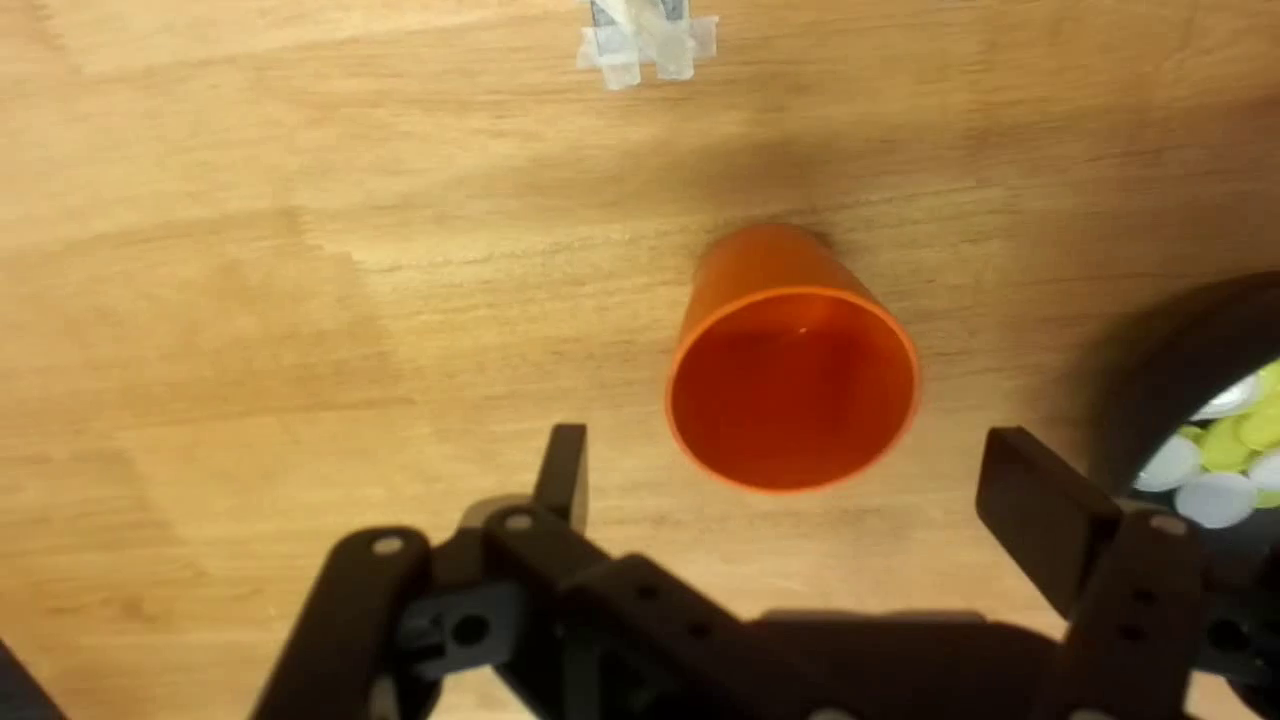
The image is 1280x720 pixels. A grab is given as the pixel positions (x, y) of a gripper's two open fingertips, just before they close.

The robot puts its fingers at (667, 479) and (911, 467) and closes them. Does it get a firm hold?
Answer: No

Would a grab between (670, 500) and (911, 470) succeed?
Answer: No

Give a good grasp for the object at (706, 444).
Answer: [[649, 379], [920, 319]]

